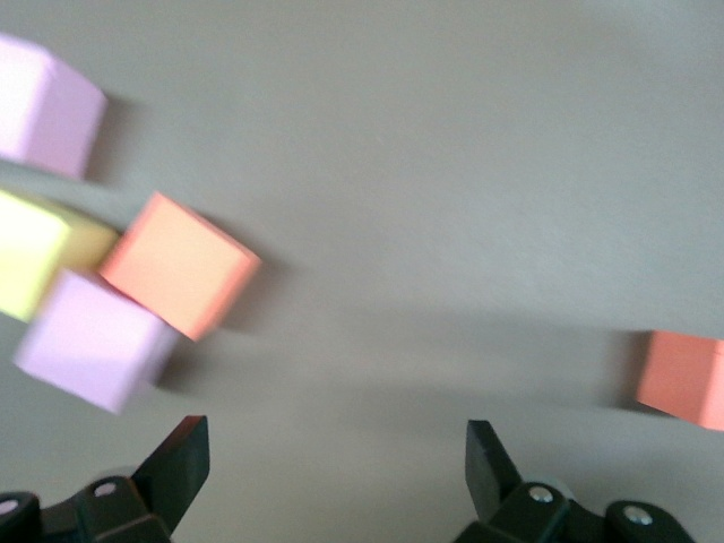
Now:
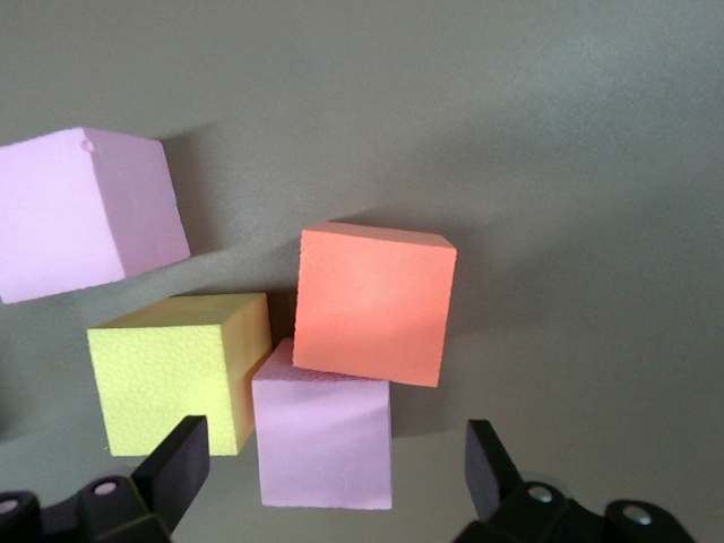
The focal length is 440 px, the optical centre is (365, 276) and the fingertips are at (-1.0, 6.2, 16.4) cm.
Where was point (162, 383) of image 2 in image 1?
out of view
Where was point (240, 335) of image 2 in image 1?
[79, 242]
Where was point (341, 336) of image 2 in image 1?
[142, 270]
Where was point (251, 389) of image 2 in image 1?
[60, 275]
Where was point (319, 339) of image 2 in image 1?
[127, 265]
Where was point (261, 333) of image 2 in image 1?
[95, 252]
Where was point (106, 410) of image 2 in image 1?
out of view
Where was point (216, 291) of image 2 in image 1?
[82, 212]
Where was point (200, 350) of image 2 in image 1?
[45, 234]
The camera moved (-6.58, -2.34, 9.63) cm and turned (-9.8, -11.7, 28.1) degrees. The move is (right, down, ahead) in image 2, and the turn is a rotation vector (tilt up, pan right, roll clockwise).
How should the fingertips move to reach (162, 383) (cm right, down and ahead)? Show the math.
In image 1: out of view, so can't triangulate
Estimated depth ≈ 19.0 cm
Right of the camera ≈ -8.9 cm
Down from the camera ≈ 4.7 cm
Offset = (right, down, depth) − fingertips = (-8.9, 4.7, 19.0) − (-1.0, 6.2, 16.4) = (-7.9, -1.5, 2.6) cm
Between the fingers? no
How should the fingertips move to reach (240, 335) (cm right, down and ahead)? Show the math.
In image 1: (79, 242)
Lens distortion: small
Without the rotation = (79, 242) rotated by (9.8, 11.7, -28.1) degrees = (188, 281)
Parallax in y = 281 − 335 = -54 px
Pixels from centre = 281 − 276 = 5 px
Depth = (focal length × move down − pixels from centre × move ahead) / parallax = (440 × (-2.34) − 5 × 9.63) / (-54) = (-1029.6 − 48.15) / (-54) = -1077.75 / (-54) = 20.0 cm
Right of the camera = (x − centre x) × depth / focal length = (240 − 365) × 20.0 / 440 = -5.7 cm
Down from the camera = (y − centre y) × depth / focal length = (335 − 276) × 20.0 / 440 = 2.7 cm
Offset = (right, down, depth) − fingertips = (-5.7, 2.7, 20.0) − (-1.0, 6.2, 16.4) = (-4.7, -3.5, 3.6) cm
Between the fingers? no
